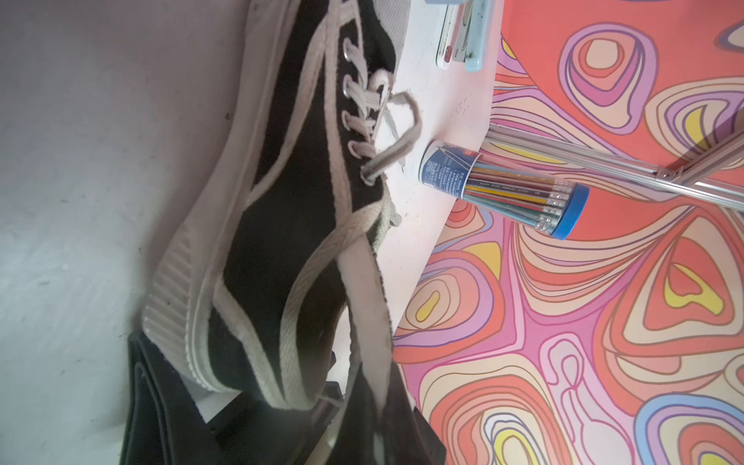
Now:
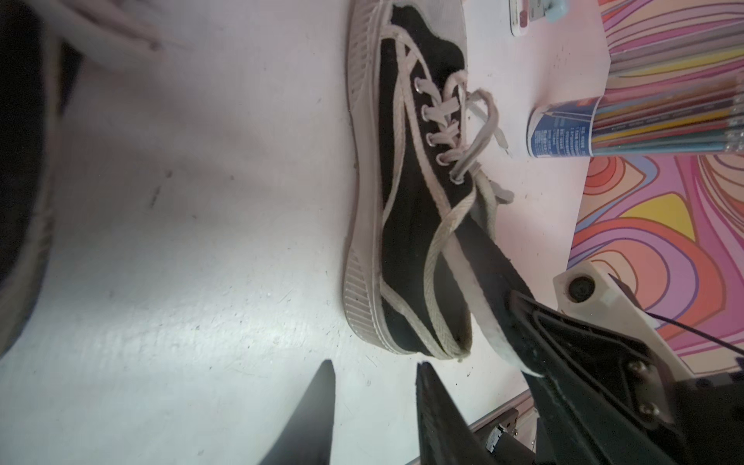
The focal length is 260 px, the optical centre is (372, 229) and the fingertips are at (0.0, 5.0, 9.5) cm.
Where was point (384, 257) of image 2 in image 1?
[233, 252]
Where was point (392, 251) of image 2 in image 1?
[250, 245]
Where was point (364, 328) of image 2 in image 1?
[168, 349]
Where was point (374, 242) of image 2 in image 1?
[225, 226]
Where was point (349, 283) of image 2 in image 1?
[163, 276]
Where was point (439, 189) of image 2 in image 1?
[344, 181]
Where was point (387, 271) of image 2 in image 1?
[233, 272]
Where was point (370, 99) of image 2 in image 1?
[278, 27]
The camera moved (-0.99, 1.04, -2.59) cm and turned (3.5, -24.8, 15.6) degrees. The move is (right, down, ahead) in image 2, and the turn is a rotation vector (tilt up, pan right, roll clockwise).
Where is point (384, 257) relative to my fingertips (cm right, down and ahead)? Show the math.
Match in image 1: (233, 252)
Lens distortion: small
With the camera's turn undone = (233, 252) rotated by (-3.5, 24.8, -15.6) degrees = (367, 283)
Shift in y = 283 - 257 = 26 px
Pixels from centre = 283 - 229 = 54 px
Depth = (focal length * move down - pixels from centre * move ahead) / shift = (260 * 1.04 - 54 * (-2.59)) / 26 = (270.4 - (-139.86)) / 26 = 410.26 / 26 = 15.8 cm
Right of the camera = (x - centre x) * depth / focal length = (384 - 372) * 15.8 / 260 = 0.7 cm
Down from the camera = (y - centre y) * depth / focal length = (257 - 229) * 15.8 / 260 = 1.7 cm
Offset = (right, down, depth) - fingertips = (0.7, 1.7, 15.8) - (0.0, 5.0, 9.5) = (0.7, -3.3, 6.3) cm
Would the fingertips close on that exact spot? no
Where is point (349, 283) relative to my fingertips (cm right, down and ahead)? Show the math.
Match in image 1: (163, 276)
Lens distortion: small, but non-square pixels can throw off triangulation
Depth: about 17.5 cm
Right of the camera: about -1.5 cm
Down from the camera: about 3.4 cm
Offset = (right, down, depth) - fingertips = (-1.5, 3.4, 17.5) - (0.0, 5.0, 9.5) = (-1.5, -1.6, 8.0) cm
Would the fingertips close on that exact spot? no
